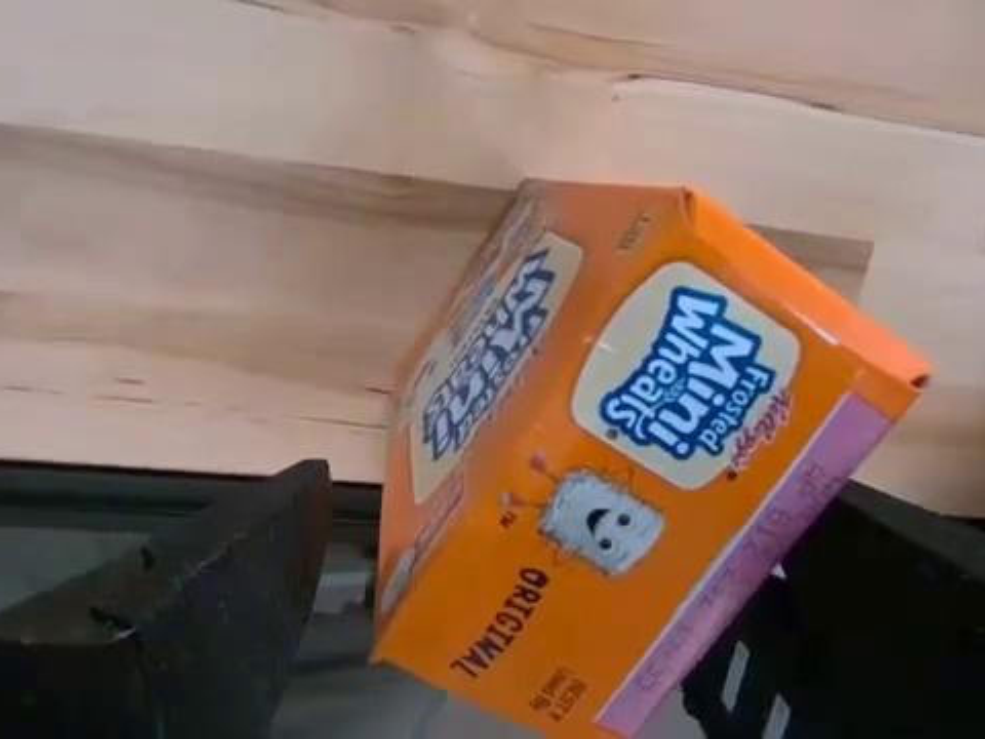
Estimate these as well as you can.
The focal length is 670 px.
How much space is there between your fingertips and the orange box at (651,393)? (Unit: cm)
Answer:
around 3.5 centimetres
